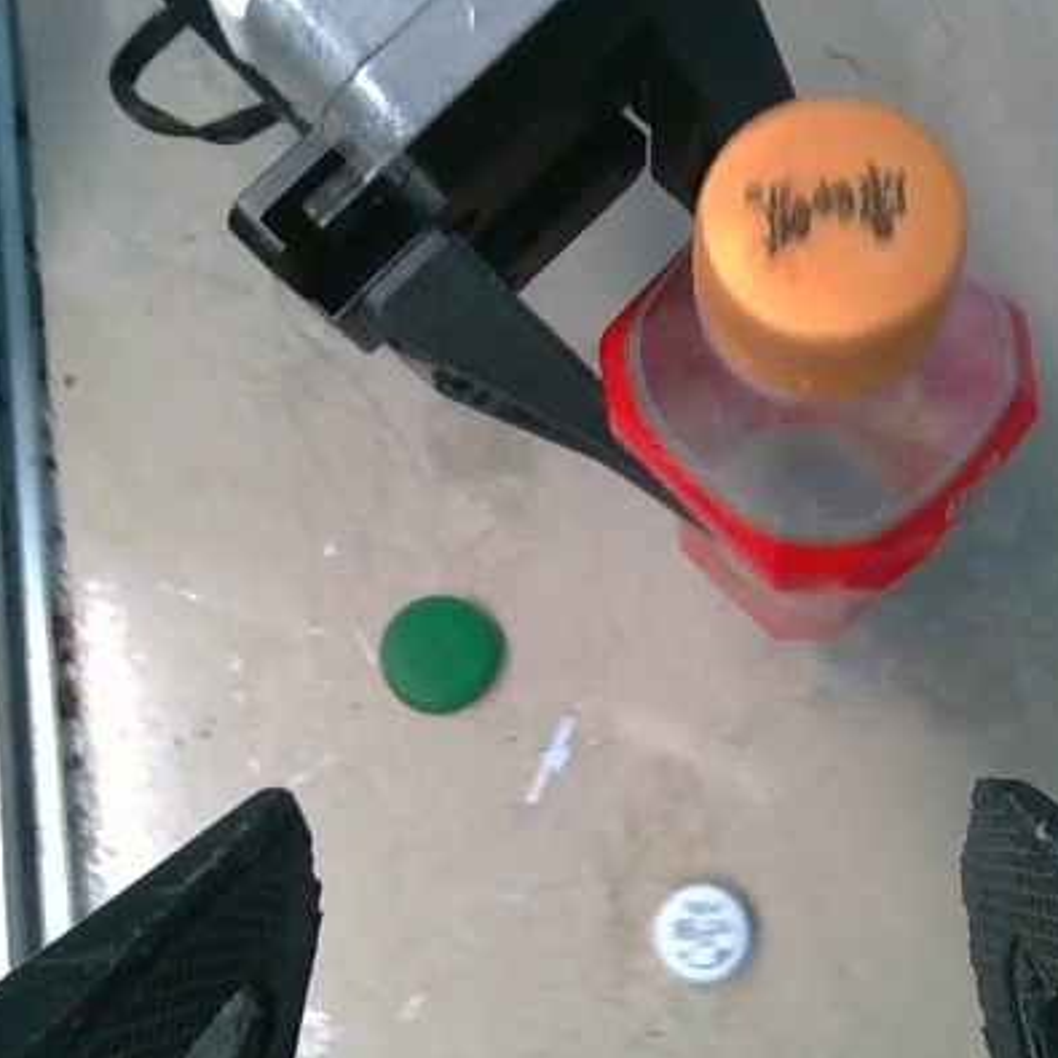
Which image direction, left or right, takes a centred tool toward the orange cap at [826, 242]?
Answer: right
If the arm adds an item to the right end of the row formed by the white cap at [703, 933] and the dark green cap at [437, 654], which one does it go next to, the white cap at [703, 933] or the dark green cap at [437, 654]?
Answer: the white cap
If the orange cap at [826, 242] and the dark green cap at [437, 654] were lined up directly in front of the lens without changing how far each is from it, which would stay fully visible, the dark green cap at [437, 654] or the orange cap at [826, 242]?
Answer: the orange cap
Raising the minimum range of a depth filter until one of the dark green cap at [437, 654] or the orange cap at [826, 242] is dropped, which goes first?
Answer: the orange cap
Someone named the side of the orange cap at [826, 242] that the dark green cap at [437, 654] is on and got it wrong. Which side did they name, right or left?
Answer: right
